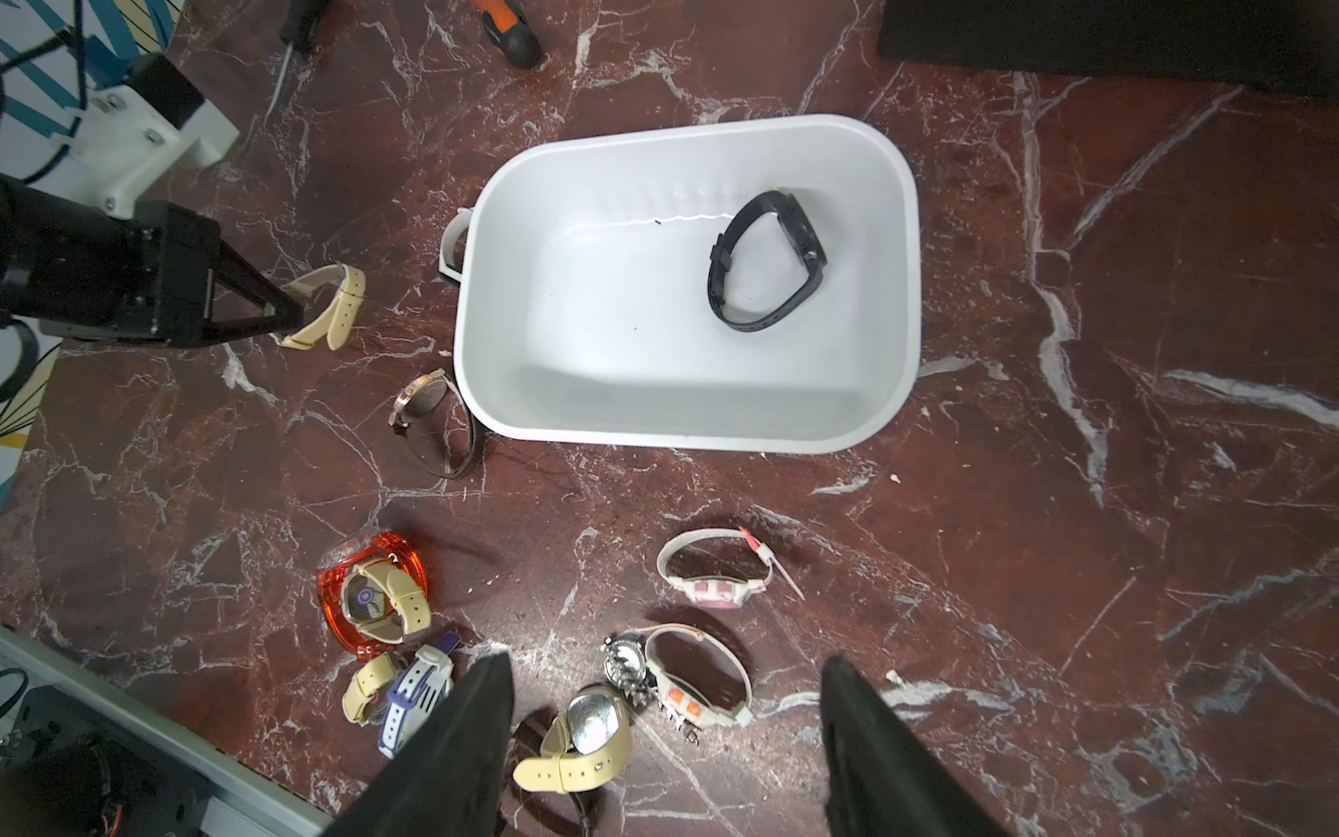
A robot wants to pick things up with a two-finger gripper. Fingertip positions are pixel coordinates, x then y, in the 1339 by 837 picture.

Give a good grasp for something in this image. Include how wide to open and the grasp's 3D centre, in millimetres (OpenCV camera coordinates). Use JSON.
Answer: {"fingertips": [[649, 621], [751, 729]], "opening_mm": 78, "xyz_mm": [24, 142, 273]}

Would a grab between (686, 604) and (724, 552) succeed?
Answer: Yes

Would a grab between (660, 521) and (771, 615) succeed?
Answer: Yes

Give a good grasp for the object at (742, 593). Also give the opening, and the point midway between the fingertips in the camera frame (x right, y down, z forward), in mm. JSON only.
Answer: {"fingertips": [[688, 610], [725, 547]], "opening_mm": 41, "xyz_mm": [29, 93, 279]}

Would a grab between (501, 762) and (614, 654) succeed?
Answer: No

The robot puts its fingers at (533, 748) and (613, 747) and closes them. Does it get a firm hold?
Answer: No

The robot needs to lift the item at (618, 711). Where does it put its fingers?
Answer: [[522, 800], [640, 695]]

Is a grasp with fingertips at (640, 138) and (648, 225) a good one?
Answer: Yes

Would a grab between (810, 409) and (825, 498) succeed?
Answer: No

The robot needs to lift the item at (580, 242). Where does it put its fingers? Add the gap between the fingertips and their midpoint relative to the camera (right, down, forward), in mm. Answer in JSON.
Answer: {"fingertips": [[683, 392], [684, 493]], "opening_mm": 54, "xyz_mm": [15, 16, 267]}

